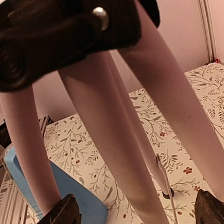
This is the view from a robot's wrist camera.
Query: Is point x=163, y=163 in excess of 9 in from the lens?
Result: yes
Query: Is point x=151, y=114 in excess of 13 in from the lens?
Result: yes
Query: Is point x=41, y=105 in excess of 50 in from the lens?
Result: no
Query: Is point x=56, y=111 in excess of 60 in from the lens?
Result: no
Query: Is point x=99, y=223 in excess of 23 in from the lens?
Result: no
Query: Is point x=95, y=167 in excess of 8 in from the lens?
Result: yes
